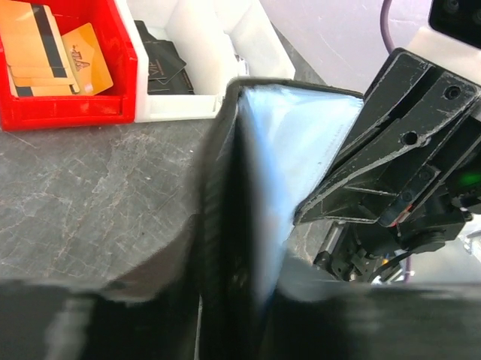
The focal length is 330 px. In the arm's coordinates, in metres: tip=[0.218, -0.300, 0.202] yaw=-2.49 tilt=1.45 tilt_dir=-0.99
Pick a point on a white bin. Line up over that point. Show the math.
White bin: pixel (183, 22)
Spot straight below the gripper: (122, 298)
Offset right in the picture ≈ 0.011 m
Offset up in the picture ≈ 0.348 m
Picture right, in the arm's axes = (cos(yaw), sin(yaw)) = (cos(-2.49), sin(-2.49)) = (-0.795, -0.606)
Picture up, in the arm's axes = (-sin(yaw), cos(yaw)) = (0.606, -0.795)
Move = offset right · picture right + offset up · picture up = 0.011 · (-0.795, -0.606) + 0.348 · (0.606, -0.795) = (0.202, -0.283) m
Target = tip + move = (0.218, -0.300) + (0.202, -0.283) = (0.420, -0.583) m
Length of the move = √(0.202² + (-0.283)²) = 0.348 m
Already lined up (within 0.02 m)? 0.348 ≥ 0.02, so no
